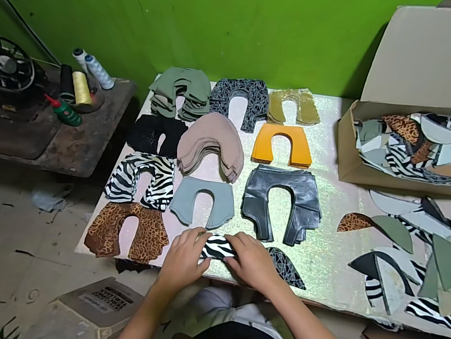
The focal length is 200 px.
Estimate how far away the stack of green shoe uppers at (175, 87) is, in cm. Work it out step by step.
Edge pixels: (149, 88), (211, 88)
Physical size ≈ 19.8 cm
Size in the image = 211 − 149 = 62 px
Depth = focal length × physical size / size in the image = 200 × 19.8 / 62 = 63.9 cm
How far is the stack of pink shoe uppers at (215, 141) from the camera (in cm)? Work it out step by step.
Edge pixels: (227, 117), (227, 182)
Physical size ≈ 18.7 cm
Size in the image = 182 − 117 = 65 px
Depth = focal length × physical size / size in the image = 200 × 18.7 / 65 = 57.5 cm
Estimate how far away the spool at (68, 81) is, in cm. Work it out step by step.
Edge pixels: (65, 64), (68, 103)
Physical size ≈ 12.4 cm
Size in the image = √((68 − 65)² + (103 − 64)²) = 39 px
Depth = focal length × physical size / size in the image = 200 × 12.4 / 39 = 63.6 cm
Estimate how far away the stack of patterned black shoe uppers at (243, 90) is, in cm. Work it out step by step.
Edge pixels: (209, 105), (268, 105)
Physical size ≈ 19.3 cm
Size in the image = 268 − 209 = 59 px
Depth = focal length × physical size / size in the image = 200 × 19.3 / 59 = 65.4 cm
